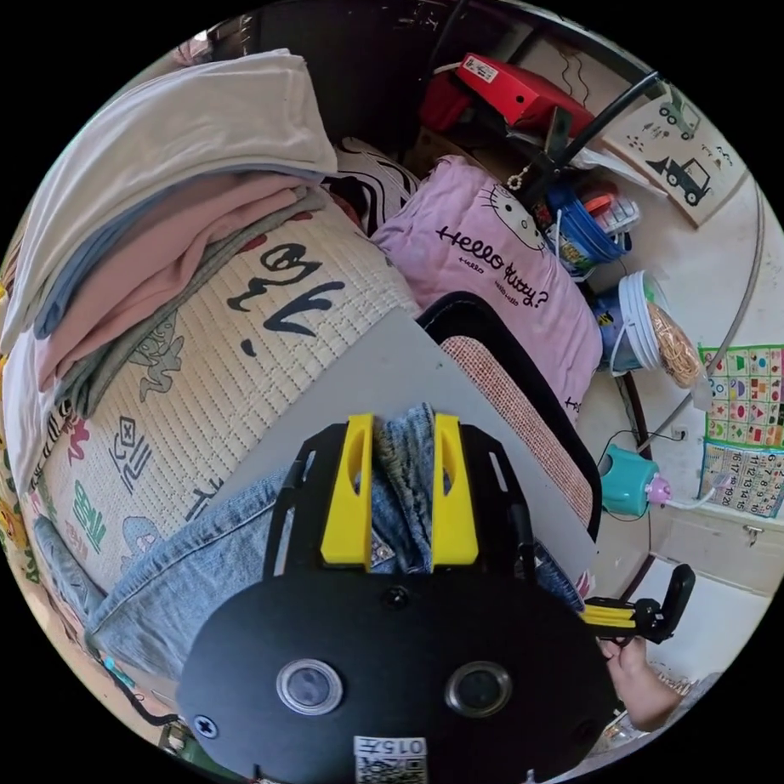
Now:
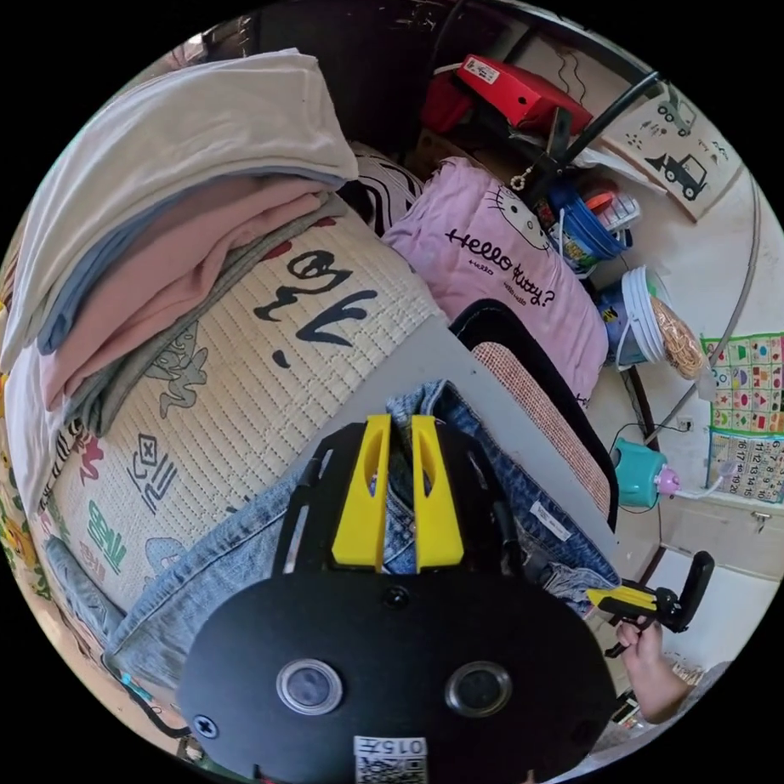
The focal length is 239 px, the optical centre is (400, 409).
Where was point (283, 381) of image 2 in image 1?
[249, 369]
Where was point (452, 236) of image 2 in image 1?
[443, 233]
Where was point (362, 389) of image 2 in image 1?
[323, 379]
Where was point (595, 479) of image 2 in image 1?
[576, 484]
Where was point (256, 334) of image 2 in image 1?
[227, 323]
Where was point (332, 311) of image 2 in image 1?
[299, 302]
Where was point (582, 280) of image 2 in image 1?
[579, 283]
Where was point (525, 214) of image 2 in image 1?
[519, 213]
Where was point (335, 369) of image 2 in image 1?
[297, 358]
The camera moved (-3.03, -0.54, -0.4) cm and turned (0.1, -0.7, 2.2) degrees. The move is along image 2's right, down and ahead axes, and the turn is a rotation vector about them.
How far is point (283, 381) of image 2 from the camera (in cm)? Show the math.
Match in image 1: (249, 369)
Lens distortion: too large to triangulate
Depth ≈ 18.2 cm
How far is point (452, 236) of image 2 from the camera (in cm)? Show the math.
Match in image 1: (443, 233)
Lens distortion: too large to triangulate
Depth ≈ 43.2 cm
